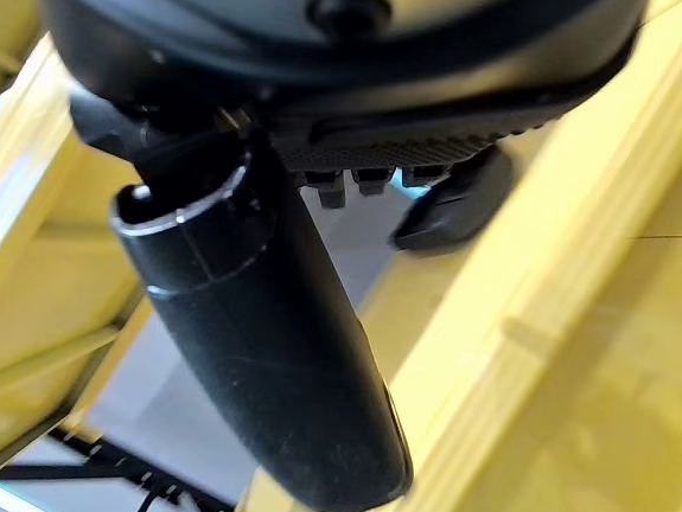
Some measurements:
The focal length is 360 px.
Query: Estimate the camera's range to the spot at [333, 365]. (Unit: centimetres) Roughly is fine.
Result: 7 cm
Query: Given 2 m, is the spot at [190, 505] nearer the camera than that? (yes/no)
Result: yes
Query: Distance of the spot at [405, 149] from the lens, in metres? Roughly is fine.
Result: 0.07 m
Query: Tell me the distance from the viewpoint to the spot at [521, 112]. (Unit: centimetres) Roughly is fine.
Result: 6 cm
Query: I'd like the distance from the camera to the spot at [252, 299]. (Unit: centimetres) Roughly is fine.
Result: 6 cm
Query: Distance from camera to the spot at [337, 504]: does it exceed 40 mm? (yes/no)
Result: yes
